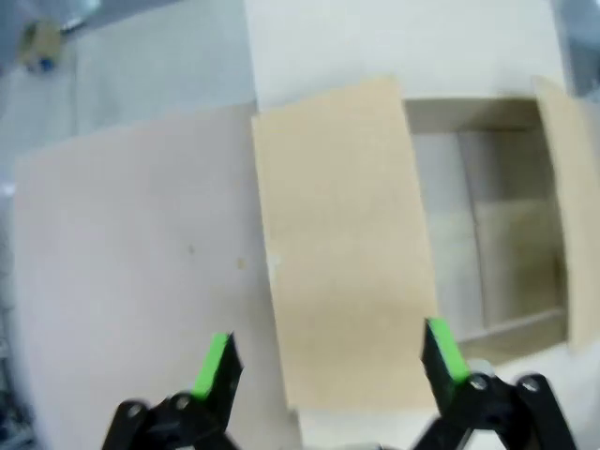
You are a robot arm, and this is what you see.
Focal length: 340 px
Prompt: Camera distance of the box at column 337, row 244? Report lengths in centimeters.
Response: 25.3 cm

Prompt: Camera distance of pixel column 90, row 325? Report lengths in centimeters.
Response: 37.2 cm

Prompt: Camera distance of pixel column 285, row 415? Report lengths in centimeters.
Response: 36.8 cm

Prompt: Camera distance of pixel column 181, row 246? Report lengths in centimeters.
Response: 37.5 cm

Prompt: Camera distance of pixel column 207, row 20? Report lengths in centimeters.
Response: 129.4 cm

Prompt: Camera distance of pixel column 55, row 234? Report lengths in centimeters.
Response: 37.7 cm

